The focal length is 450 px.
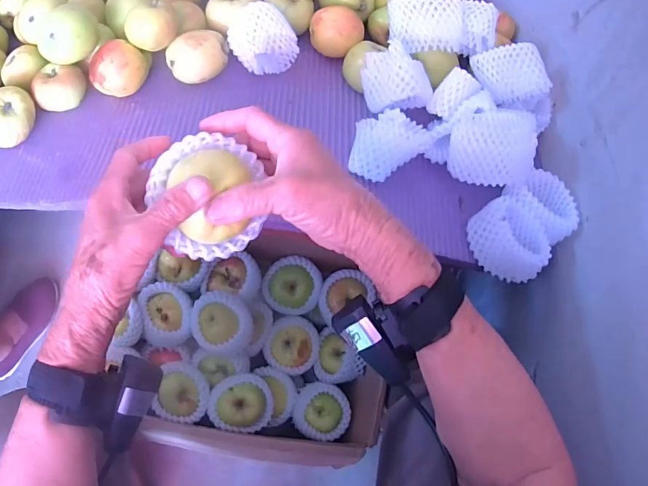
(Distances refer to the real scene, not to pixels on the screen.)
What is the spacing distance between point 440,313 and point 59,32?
1.391 ft

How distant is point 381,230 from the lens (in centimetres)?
27.6

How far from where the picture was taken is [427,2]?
416mm

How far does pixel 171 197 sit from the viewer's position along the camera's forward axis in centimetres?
25.7

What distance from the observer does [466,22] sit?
0.427 meters

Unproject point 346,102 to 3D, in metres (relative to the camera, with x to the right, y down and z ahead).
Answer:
(0.031, -0.157, 0.485)

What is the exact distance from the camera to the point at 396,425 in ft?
1.237

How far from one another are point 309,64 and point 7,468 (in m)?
0.483

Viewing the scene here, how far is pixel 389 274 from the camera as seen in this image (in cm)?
28.2

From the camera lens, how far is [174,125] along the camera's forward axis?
432 mm

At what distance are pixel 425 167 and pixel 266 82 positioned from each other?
191mm

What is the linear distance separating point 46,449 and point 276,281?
43.8 centimetres

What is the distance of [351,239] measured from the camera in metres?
0.277

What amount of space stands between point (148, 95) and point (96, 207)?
231mm

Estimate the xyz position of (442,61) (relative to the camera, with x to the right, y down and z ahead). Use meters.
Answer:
(0.146, -0.205, 0.471)

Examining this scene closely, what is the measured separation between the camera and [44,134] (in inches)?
15.76

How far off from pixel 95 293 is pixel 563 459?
335mm

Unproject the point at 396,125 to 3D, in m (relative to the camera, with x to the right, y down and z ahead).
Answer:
(0.071, -0.108, 0.402)
